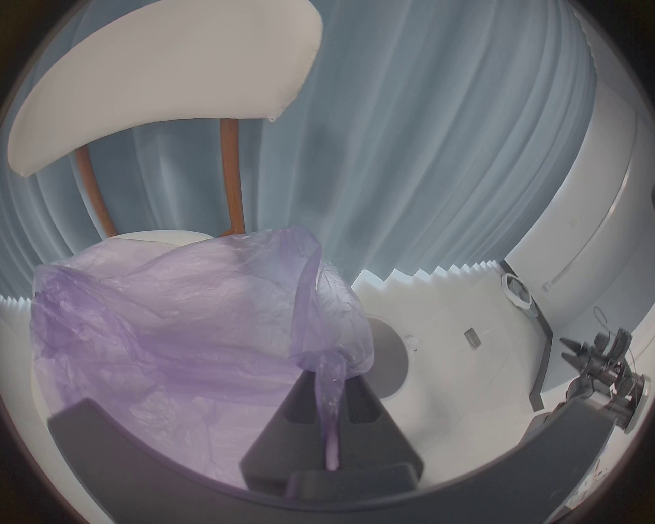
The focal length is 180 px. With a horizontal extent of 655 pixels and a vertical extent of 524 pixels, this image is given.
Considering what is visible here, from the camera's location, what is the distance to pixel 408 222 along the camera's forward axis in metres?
0.646

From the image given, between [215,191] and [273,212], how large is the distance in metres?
0.153

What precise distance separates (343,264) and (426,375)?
0.615 metres

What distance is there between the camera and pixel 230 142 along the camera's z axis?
21.7 cm

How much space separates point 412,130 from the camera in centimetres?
35.9

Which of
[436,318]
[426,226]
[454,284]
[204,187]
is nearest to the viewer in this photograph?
[204,187]

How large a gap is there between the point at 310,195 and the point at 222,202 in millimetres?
230

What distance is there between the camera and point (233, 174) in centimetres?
25.7

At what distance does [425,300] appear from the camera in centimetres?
91.6

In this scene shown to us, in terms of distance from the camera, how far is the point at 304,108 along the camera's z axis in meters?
0.290

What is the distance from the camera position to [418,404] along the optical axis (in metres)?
0.530

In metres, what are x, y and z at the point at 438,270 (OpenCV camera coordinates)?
(0.788, 0.053, 1.129)

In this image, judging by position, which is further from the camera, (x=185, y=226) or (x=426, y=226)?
(x=426, y=226)

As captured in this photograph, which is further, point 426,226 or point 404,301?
point 404,301

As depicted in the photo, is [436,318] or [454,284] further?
[454,284]

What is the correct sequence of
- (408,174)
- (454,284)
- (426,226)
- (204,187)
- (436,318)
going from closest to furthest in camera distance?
1. (204,187)
2. (408,174)
3. (426,226)
4. (436,318)
5. (454,284)

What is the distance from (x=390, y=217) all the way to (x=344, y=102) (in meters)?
0.335

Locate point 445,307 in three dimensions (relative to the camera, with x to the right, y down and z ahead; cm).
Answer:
(70.8, 26.5, 91.9)

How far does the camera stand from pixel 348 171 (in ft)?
1.171

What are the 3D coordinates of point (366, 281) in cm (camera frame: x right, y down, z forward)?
(20.4, 9.8, 90.8)

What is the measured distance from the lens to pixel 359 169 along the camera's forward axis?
455mm

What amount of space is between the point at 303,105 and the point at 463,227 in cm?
88.0

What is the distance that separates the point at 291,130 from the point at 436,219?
636 millimetres
